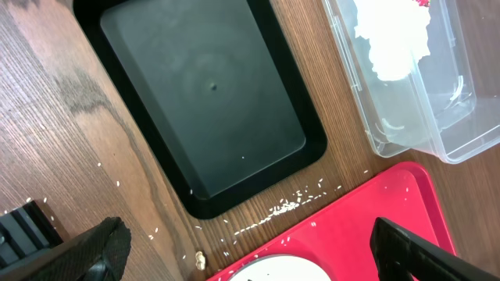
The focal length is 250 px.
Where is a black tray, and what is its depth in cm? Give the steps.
Position in the image: (195, 55)
Edges: (132, 115), (282, 32)
Apparent size = √((282 - 132)² + (115 - 32)²) = 171 px
True size ≈ 20.8 cm
Distance from the camera = focal length · true size / apparent size = 250 · 20.8 / 171 = 30.4 cm
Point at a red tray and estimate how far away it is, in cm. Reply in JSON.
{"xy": [329, 239], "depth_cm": 37.3}
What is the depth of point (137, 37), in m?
0.287
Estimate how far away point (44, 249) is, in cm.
27.9
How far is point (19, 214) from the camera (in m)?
0.275
